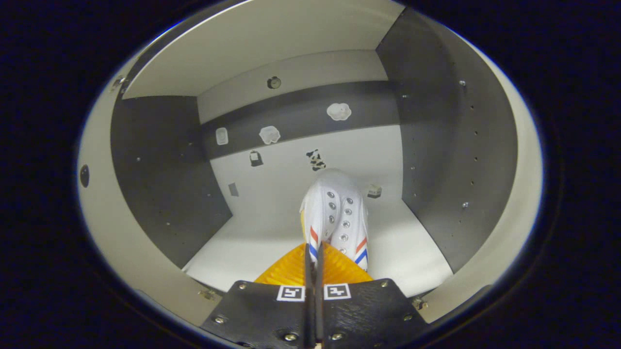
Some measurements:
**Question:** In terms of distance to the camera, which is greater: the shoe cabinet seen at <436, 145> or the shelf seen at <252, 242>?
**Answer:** the shelf

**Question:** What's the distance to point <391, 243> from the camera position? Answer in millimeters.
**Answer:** 227 millimeters

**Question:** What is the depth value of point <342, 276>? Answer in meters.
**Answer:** 0.084 meters

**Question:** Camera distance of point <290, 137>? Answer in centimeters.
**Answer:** 31.2 centimeters

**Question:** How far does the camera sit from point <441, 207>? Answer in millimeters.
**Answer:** 170 millimeters

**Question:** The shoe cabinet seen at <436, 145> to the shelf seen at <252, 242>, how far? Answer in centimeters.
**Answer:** 39.2 centimeters

